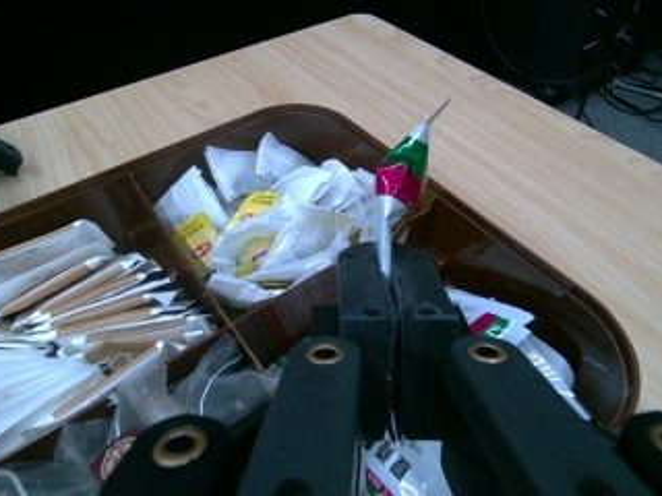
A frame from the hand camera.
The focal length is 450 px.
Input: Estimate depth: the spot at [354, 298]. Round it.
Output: Roughly 3 inches
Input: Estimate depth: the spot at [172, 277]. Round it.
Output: Roughly 9 inches
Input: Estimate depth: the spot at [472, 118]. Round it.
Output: Roughly 15 inches
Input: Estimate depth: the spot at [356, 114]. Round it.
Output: Roughly 16 inches
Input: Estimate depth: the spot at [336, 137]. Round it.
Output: Roughly 11 inches
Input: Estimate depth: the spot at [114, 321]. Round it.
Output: Roughly 8 inches
